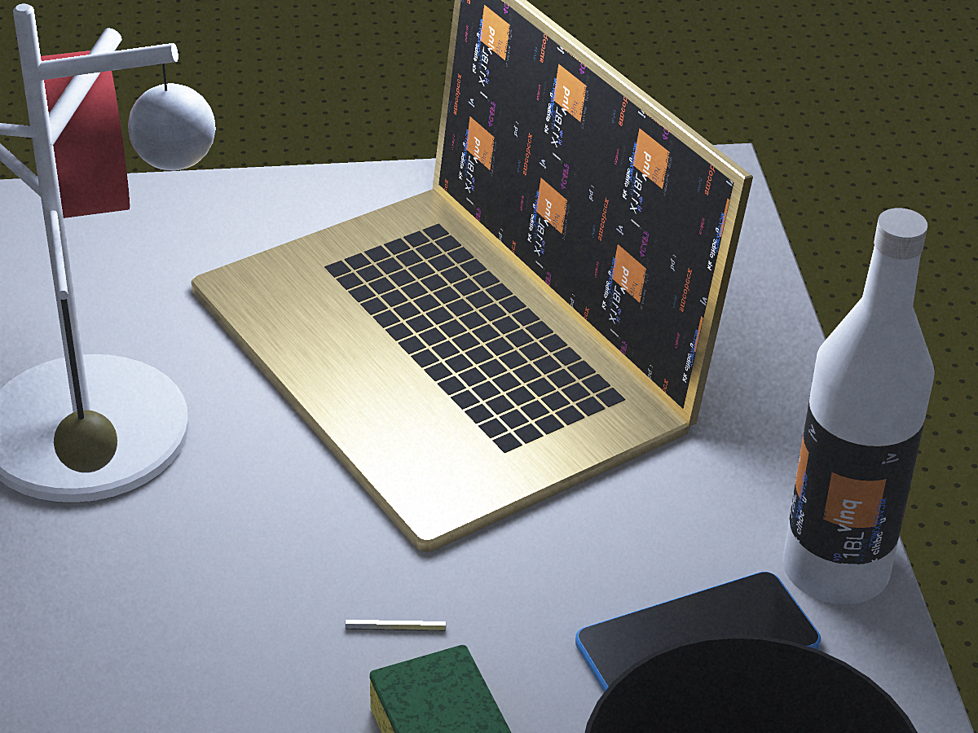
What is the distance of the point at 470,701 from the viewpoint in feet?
4.22

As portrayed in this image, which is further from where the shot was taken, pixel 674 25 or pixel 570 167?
pixel 674 25

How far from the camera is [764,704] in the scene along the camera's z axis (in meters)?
1.26

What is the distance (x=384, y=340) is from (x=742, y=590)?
0.36 metres

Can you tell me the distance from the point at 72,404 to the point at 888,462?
0.60 metres

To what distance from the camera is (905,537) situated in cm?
278.0

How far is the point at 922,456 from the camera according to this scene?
290.4 cm

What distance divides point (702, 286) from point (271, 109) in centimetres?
217.8

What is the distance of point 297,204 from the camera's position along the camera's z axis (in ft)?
5.73

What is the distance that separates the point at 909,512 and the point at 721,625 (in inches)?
59.09

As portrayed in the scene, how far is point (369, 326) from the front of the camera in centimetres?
160.3

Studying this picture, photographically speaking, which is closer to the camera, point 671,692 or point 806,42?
point 671,692

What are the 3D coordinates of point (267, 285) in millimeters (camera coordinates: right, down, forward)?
(-179, -66, 1640)

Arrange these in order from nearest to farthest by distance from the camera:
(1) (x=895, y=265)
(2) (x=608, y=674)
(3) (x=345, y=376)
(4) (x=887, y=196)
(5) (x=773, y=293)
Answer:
(1) (x=895, y=265), (2) (x=608, y=674), (3) (x=345, y=376), (5) (x=773, y=293), (4) (x=887, y=196)

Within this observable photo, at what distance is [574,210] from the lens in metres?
1.58

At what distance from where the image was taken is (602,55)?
3698 millimetres

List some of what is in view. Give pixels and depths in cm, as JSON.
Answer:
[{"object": "ball", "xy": [171, 127], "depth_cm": 130.6}]

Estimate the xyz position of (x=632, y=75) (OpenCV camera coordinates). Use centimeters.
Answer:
(25.7, -52.4, 365.0)
